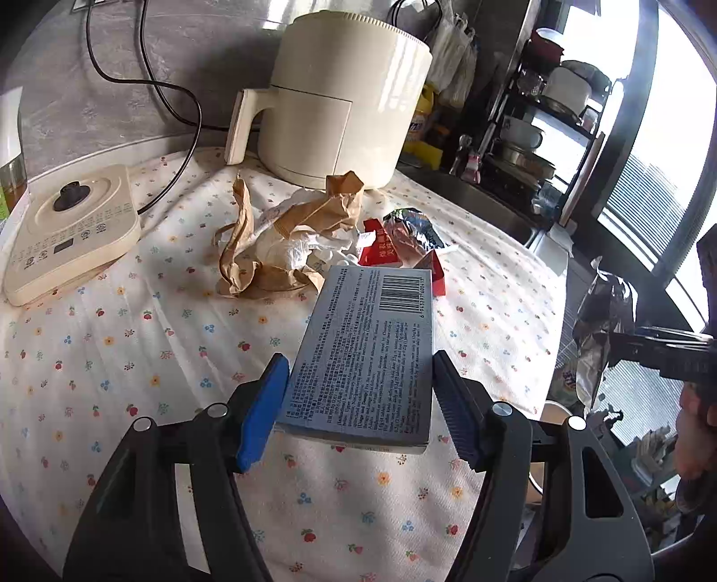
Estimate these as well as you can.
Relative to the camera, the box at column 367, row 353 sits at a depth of 123mm.
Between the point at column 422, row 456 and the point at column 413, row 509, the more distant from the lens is the point at column 422, row 456.
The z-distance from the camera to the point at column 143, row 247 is 190mm.
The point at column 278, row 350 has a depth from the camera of 172mm.
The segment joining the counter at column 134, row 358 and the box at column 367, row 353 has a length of 148mm.
